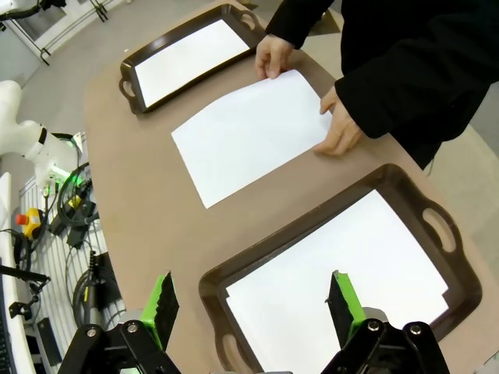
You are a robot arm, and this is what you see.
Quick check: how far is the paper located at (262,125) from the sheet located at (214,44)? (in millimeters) 324
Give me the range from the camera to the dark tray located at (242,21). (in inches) 27.7
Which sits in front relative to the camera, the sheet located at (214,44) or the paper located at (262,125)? paper
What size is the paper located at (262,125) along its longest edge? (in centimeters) 30.7
